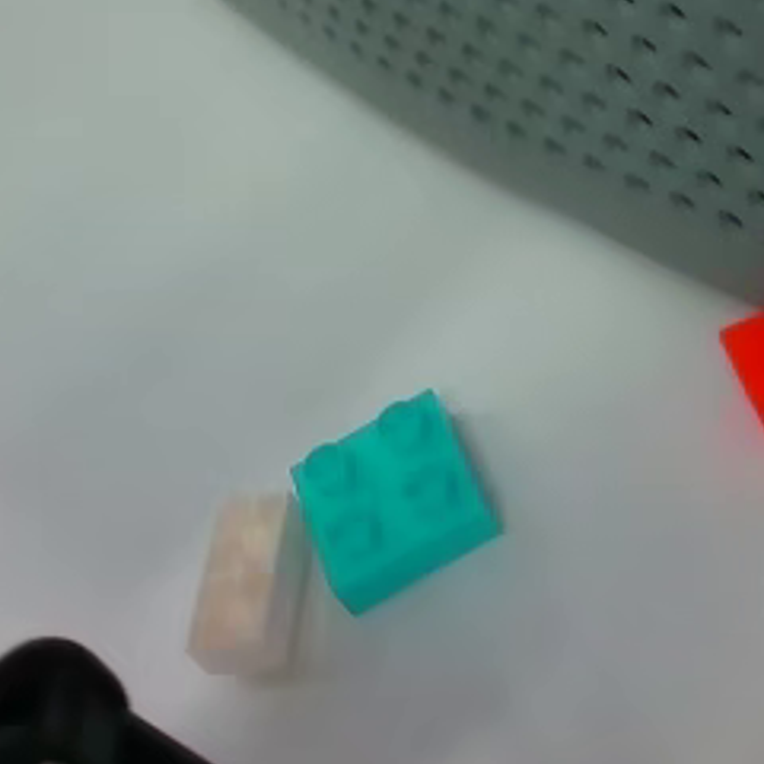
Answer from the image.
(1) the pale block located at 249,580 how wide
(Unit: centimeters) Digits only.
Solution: 2.0
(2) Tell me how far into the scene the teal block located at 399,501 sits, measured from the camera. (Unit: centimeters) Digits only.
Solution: 34.7
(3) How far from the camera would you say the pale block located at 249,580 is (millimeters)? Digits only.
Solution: 354
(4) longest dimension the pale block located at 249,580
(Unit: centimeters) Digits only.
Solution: 3.5
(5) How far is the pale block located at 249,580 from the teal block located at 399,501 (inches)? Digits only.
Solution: 1.3
